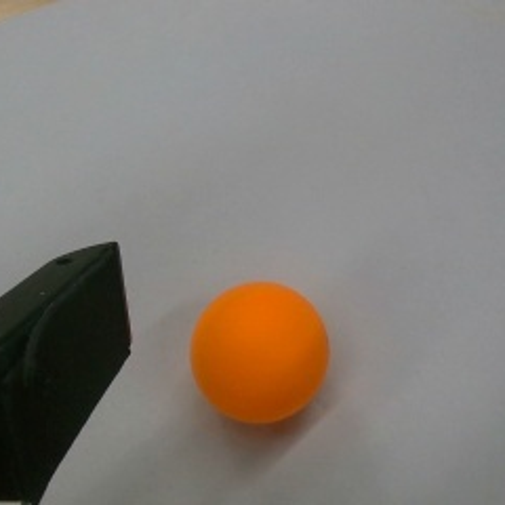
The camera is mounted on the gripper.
Give your best guess for how wide the orange ball is. [cm]
=> 3.8 cm
If I'm looking through this camera, how far away is the orange ball in cm?
=> 12.1 cm
